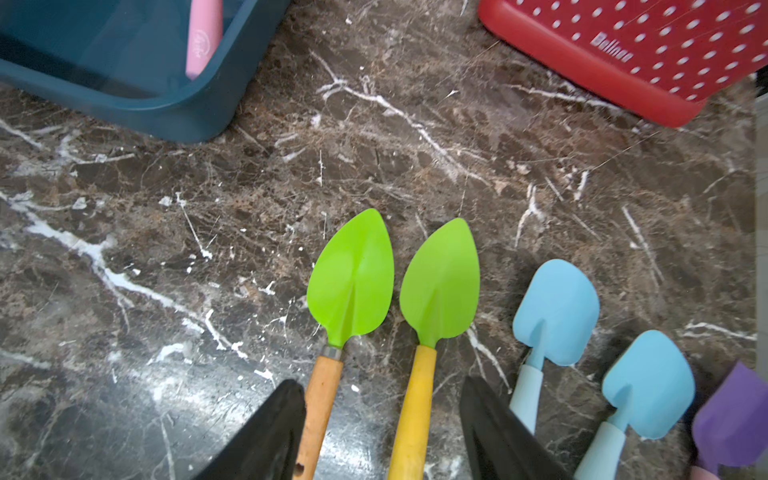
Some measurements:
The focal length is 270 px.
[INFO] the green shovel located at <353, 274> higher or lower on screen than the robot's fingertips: higher
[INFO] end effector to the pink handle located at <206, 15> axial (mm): 216
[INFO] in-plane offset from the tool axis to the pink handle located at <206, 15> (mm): left 151 / up 144
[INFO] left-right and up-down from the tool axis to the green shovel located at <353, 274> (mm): left 27 / down 44
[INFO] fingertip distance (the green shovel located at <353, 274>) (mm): 146
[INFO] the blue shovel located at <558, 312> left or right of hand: right
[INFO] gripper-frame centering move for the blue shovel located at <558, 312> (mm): right 160 / down 79
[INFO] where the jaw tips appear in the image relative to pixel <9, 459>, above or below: above
